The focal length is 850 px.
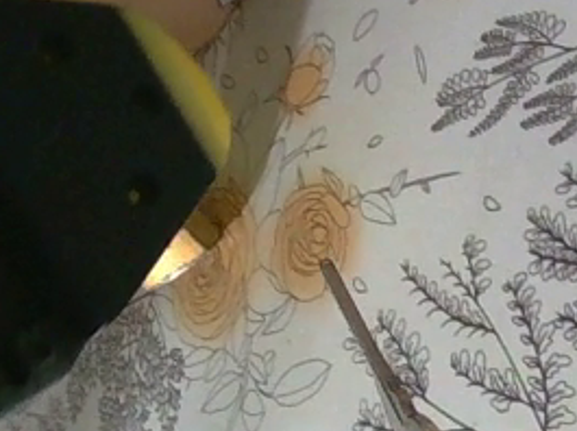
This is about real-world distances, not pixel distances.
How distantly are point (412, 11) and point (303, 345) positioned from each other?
75mm

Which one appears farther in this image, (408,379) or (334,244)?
(334,244)

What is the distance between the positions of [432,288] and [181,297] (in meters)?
0.093

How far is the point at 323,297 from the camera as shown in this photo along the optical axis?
18.5cm

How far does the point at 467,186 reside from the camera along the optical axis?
6.11 inches

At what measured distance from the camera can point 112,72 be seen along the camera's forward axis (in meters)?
0.155

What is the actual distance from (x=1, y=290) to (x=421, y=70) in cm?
8.6

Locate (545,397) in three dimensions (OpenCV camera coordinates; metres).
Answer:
(0.042, 0.030, 0.135)

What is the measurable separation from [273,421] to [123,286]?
64 mm

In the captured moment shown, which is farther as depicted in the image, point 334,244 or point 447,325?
point 334,244

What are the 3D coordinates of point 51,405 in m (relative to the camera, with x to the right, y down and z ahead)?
(-0.075, 0.061, 0.292)

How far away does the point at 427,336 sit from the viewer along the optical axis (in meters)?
0.159

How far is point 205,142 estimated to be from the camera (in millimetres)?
163

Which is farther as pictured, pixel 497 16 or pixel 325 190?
pixel 325 190

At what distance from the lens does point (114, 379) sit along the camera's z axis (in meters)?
0.259

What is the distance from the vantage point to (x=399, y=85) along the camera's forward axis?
0.174 meters

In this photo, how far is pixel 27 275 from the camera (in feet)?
0.481
